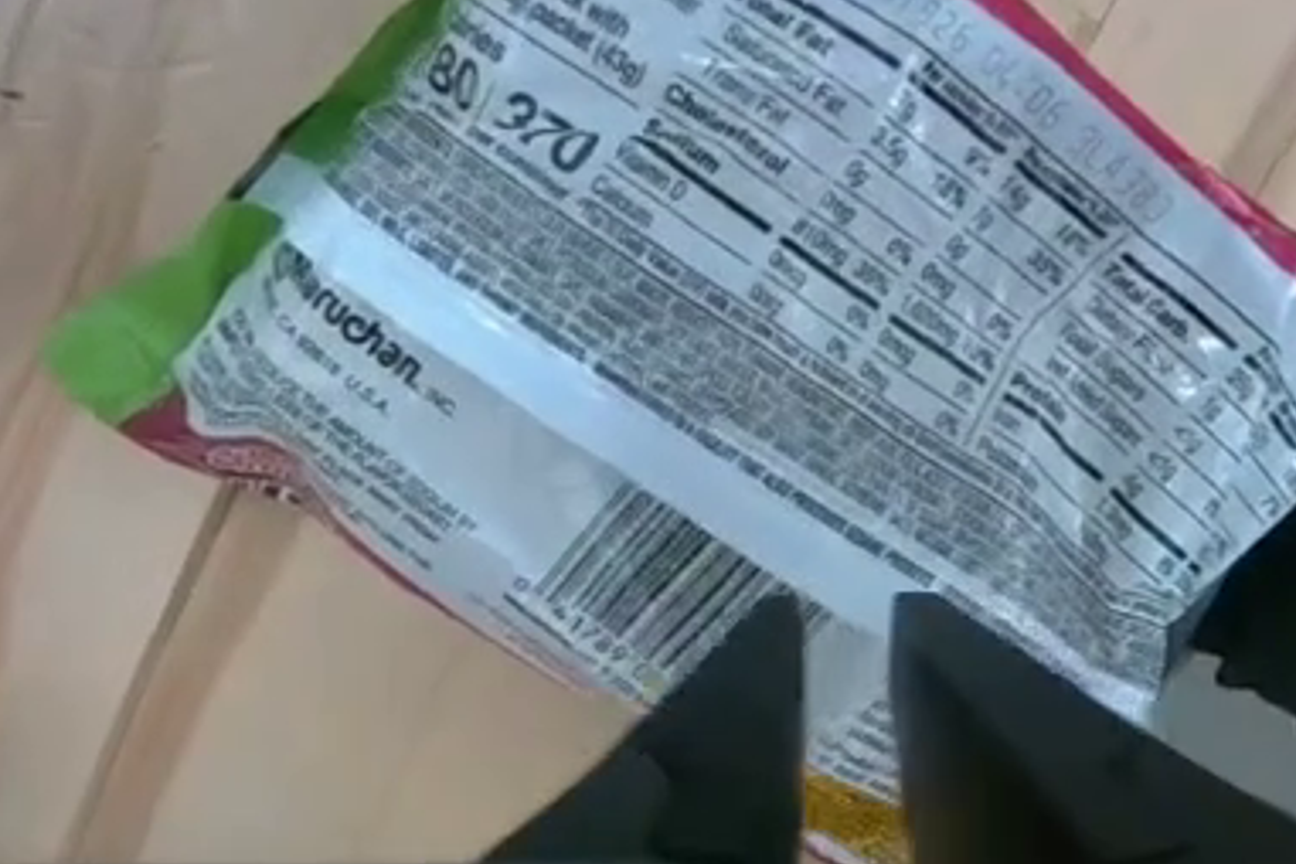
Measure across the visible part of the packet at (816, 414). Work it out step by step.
Physical size ~ 12.1 cm
Edge pixels: (369, 48), (1153, 690)
Size in pixels = sqrt((1153 - 369)**2 + (690 - 48)**2) = 1013 px
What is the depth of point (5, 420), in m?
0.147
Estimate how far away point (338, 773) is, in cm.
17.3
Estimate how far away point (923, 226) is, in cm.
11.9
